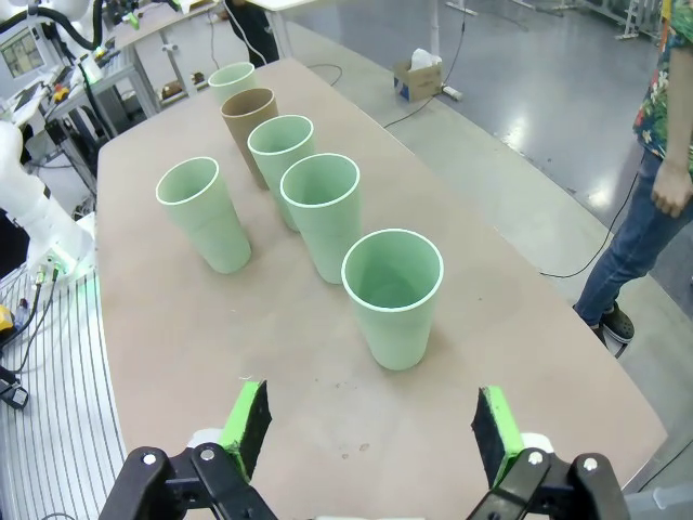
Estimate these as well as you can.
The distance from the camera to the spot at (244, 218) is 2.1 ft.
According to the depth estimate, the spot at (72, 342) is 2.3 ft from the camera.
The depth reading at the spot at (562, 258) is 5.1 ft.
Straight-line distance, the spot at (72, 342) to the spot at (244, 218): 1.7 ft.
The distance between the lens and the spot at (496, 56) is 8.8 ft.
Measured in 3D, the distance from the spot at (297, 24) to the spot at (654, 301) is 13.9 ft.
